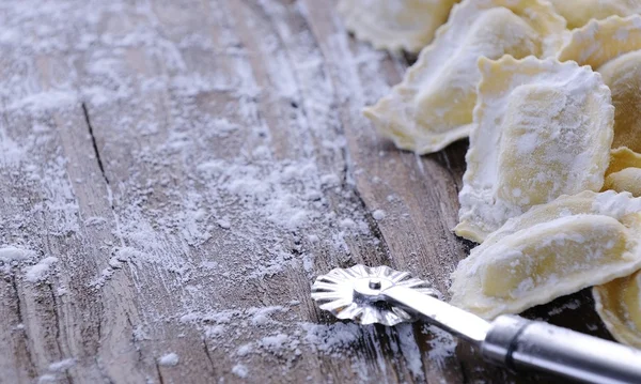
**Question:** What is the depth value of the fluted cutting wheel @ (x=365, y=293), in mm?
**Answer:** approximately 349 mm

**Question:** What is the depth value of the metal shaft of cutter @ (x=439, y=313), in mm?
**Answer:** approximately 336 mm

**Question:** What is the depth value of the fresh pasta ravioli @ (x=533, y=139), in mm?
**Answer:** approximately 375 mm

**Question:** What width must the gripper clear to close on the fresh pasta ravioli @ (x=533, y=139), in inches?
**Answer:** approximately 1.7 in

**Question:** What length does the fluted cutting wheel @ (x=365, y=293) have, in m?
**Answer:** approximately 0.035 m

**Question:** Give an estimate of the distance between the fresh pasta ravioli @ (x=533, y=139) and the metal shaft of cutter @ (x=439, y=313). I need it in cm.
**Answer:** approximately 6.8 cm

